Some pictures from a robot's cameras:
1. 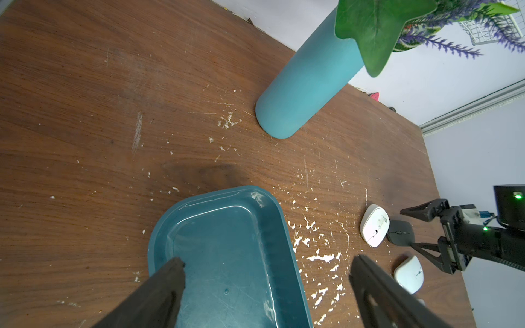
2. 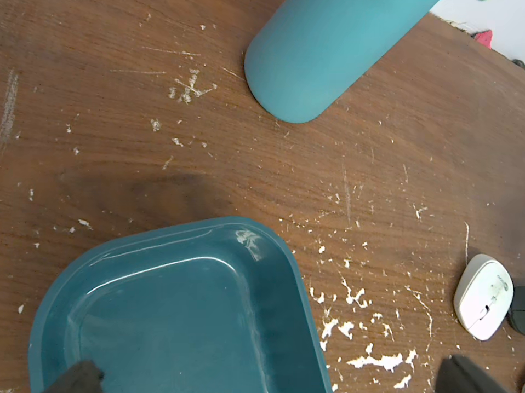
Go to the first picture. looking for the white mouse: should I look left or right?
right
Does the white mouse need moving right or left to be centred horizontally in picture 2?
left
